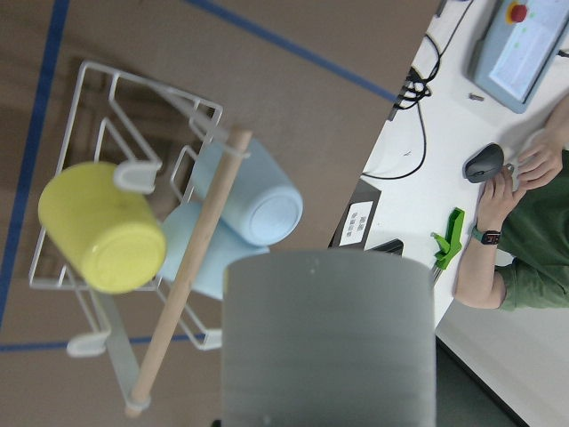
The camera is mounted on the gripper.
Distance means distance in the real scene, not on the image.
Judging from the image, how far is pixel (334, 259) from pixel (446, 234)? No need to be exact. Use a full sentence. The distance separating pixel (334, 259) and pixel (446, 234) is roughly 96 centimeters.
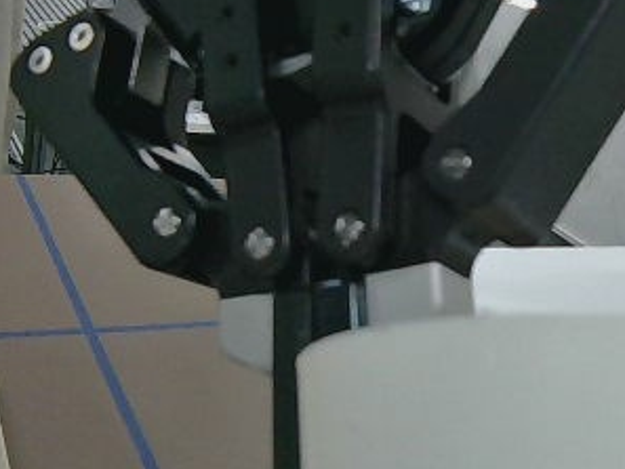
Judging from the image, how far is pixel (283, 276) from pixel (106, 68)? No need to be exact. Use a full sentence. The distance separating pixel (283, 276) and pixel (106, 68) is roughly 6 centimeters.
